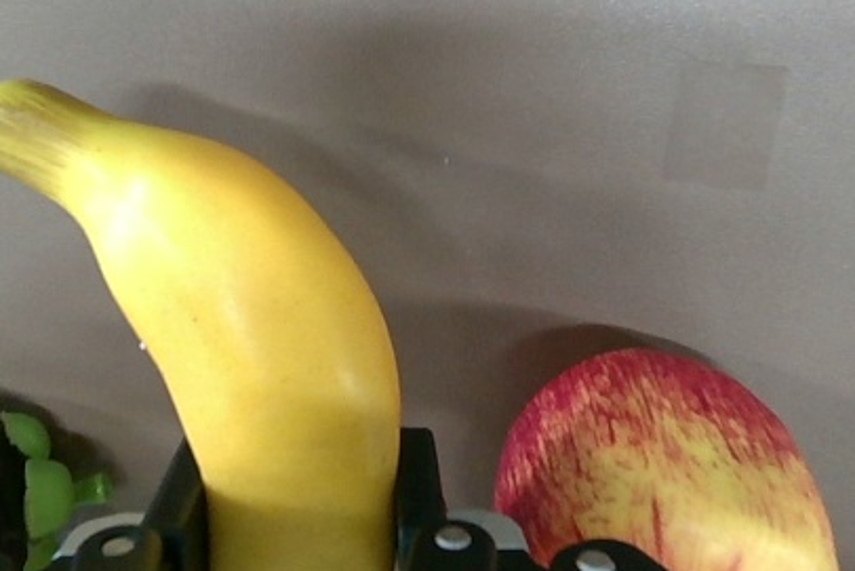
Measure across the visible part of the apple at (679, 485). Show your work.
True size ≈ 6.7 cm
Opposite edges: (516, 420), (832, 547)
Size in pixels = √((832 - 516)² + (547 - 420)²) = 341 px
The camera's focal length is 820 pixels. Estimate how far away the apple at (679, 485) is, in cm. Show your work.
Distance = focal length × true size / size in pixels = 820 × 6.7 / 341 = 16.1 cm
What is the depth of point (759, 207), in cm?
19.1
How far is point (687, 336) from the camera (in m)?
0.201
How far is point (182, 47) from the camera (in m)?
0.195
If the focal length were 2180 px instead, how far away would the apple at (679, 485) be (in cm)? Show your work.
Distance = focal length × true size / size in pixels = 2180 × 6.7 / 341 = 42.8 cm
